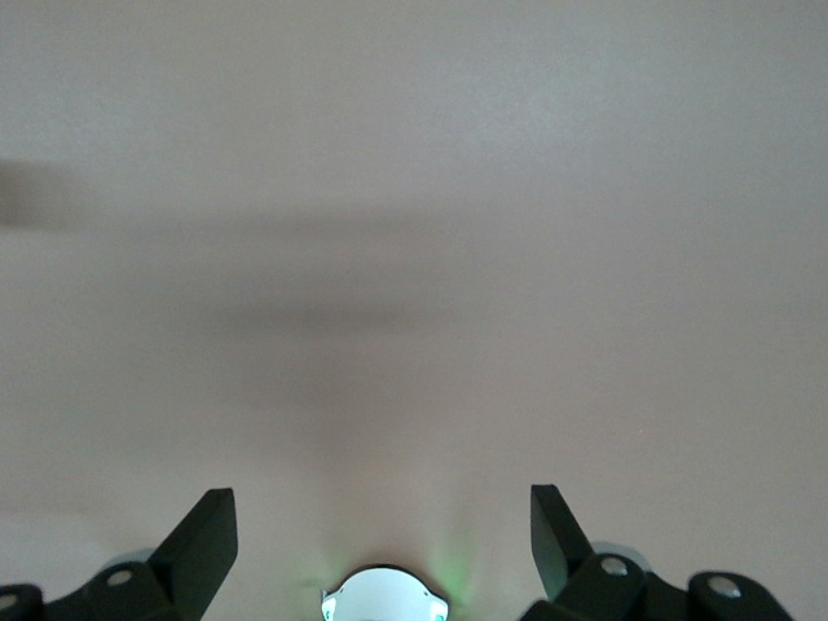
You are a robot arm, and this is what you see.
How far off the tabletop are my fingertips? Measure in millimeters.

approximately 448 mm

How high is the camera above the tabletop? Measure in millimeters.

approximately 585 mm

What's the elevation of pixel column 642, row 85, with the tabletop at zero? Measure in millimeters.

approximately 0 mm

